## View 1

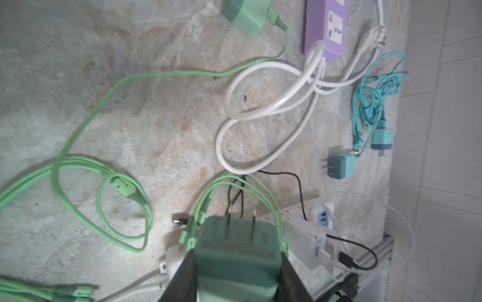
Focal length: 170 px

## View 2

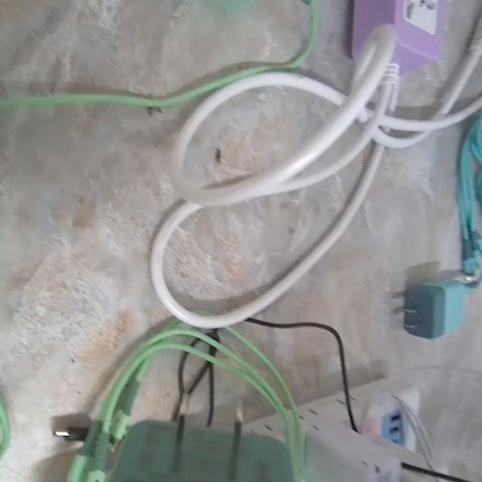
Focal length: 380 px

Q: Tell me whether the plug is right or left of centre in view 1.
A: Right
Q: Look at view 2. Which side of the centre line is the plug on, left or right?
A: Right
